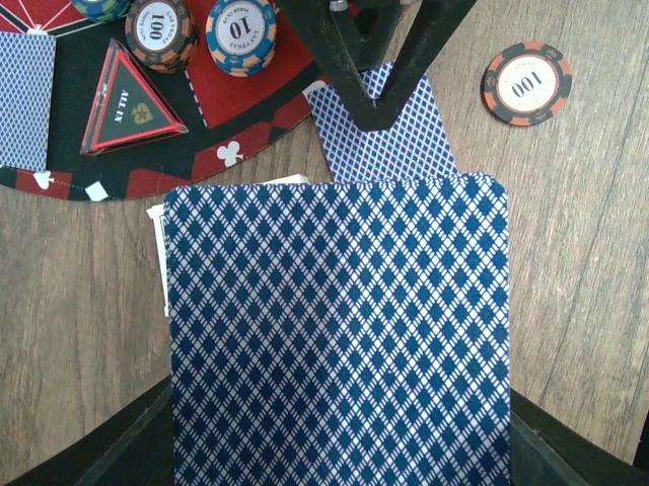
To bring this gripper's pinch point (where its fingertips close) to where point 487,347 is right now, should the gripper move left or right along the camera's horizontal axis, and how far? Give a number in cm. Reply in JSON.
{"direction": "right", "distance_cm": 2.7}

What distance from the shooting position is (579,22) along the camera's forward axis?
188mm

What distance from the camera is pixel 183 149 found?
23.4cm

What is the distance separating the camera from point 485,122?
0.200 m

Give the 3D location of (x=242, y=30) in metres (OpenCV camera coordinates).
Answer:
(-0.046, -0.115, 0.210)

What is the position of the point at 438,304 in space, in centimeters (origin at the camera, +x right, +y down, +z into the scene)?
(1.9, 1.0, 6.9)

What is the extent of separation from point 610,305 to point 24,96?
0.365 metres

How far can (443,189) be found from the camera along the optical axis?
7.0 cm

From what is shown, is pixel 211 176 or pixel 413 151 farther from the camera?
pixel 211 176

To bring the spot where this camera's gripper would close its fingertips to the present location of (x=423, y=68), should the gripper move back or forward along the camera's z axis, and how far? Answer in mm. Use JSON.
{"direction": "forward", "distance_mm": 49}

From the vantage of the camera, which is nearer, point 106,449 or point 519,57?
point 106,449

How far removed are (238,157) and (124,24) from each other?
109mm

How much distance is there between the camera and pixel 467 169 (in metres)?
0.204

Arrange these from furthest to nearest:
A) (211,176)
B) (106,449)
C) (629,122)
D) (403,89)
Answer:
(211,176) > (629,122) > (403,89) > (106,449)

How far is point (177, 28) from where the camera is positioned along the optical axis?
0.214 metres

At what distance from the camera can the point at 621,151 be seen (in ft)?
0.618

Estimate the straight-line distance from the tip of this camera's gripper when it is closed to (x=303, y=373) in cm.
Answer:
2.6

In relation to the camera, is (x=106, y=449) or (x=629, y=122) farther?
(x=629, y=122)

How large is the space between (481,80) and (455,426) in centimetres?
18.2

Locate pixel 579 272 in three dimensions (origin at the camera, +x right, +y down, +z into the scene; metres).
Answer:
(0.125, 0.013, 0.196)

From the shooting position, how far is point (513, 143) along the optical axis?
198mm

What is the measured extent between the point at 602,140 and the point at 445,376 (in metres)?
0.180

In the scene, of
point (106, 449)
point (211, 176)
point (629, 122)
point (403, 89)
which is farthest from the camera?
point (211, 176)

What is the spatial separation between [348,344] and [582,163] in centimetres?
18.1

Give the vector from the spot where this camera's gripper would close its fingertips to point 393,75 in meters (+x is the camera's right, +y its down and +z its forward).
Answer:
(0.024, -0.100, 0.056)

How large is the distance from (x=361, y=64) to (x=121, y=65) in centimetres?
14.2

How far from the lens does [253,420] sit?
7.4 centimetres
